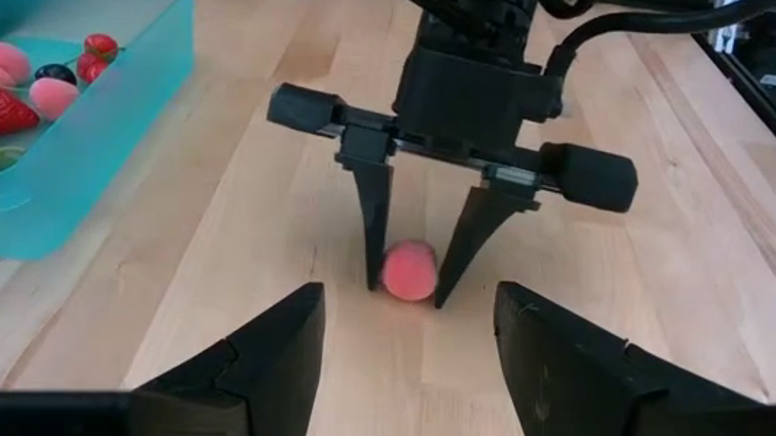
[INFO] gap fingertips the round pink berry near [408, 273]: 15 centimetres
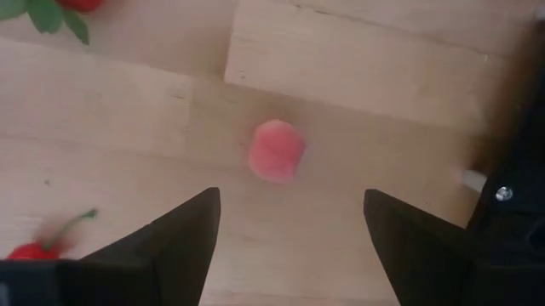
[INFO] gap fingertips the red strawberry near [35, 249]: 16 centimetres
